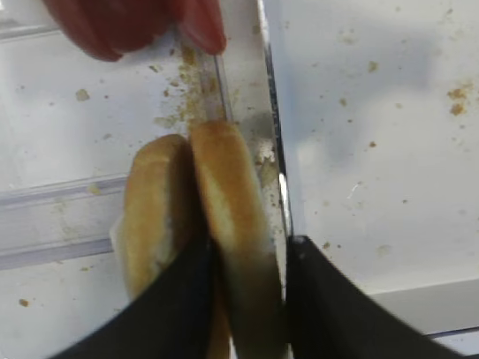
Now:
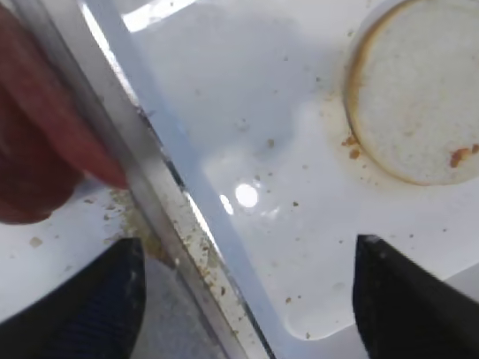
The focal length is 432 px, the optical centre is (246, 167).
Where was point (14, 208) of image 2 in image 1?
[92, 29]
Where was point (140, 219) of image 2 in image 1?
[201, 107]
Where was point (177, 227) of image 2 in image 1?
[238, 128]
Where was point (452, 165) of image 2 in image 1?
out of view
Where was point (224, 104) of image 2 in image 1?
[338, 4]
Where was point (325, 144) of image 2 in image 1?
[430, 87]
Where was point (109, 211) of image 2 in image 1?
[171, 87]
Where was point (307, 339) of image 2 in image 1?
hidden
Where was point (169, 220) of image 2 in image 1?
[231, 118]
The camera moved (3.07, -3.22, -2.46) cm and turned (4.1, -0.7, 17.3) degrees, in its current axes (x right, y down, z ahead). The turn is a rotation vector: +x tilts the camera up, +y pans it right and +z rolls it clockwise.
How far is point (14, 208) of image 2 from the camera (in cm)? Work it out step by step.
In image 1: (92, 29)
Lens distortion: small
With the camera's turn undone = (92, 29) rotated by (-4.1, 0.7, -17.3) degrees = (72, 112)
Disparity in y = 112 - 208 = -96 px
Pixels from centre = 112 - 167 = -55 px
Depth = (focal length · move down - pixels from centre · move ahead) / disparity = (432 · (-3.22) - (-55) · (-2.46)) / (-96) = (-1391.04 - 135.3) / (-96) = -1526.34 / (-96) = 15.9 cm
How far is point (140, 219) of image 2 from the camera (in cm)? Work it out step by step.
In image 1: (201, 107)
Lens distortion: small
With the camera's turn undone = (201, 107) rotated by (-4.1, 0.7, -17.3) degrees = (195, 153)
Disparity in y = 153 - 219 = -66 px
Pixels from centre = 153 - 167 = -14 px
Depth = (focal length · move down - pixels from centre · move ahead) / disparity = (432 · (-3.22) - (-14) · (-2.46)) / (-66) = (-1391.04 - 34.44) / (-66) = -1425.48 / (-66) = 21.6 cm
